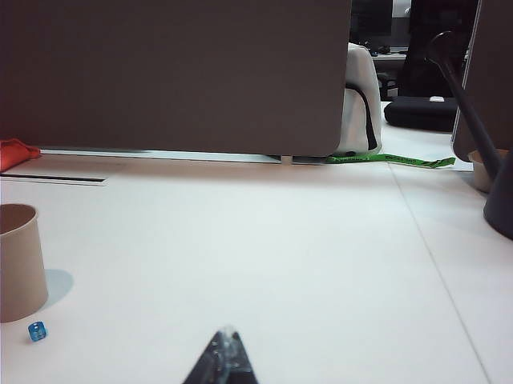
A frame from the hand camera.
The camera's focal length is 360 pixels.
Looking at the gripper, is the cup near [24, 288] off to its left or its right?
Left.
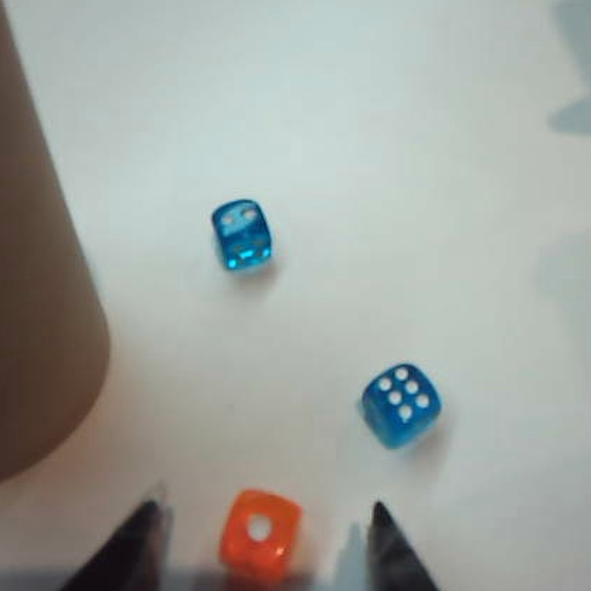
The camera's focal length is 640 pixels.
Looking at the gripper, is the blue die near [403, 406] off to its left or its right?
Right.
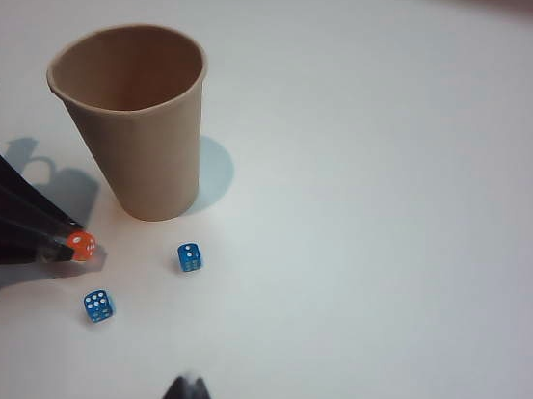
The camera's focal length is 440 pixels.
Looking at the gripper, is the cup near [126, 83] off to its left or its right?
Left.
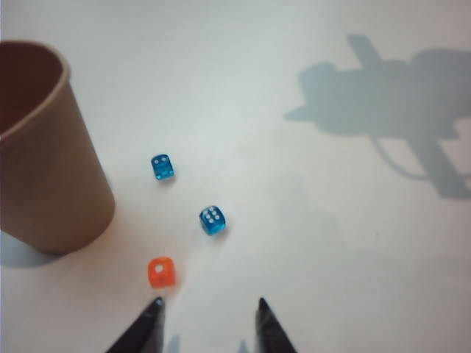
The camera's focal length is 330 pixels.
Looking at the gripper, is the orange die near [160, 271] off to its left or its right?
Left.
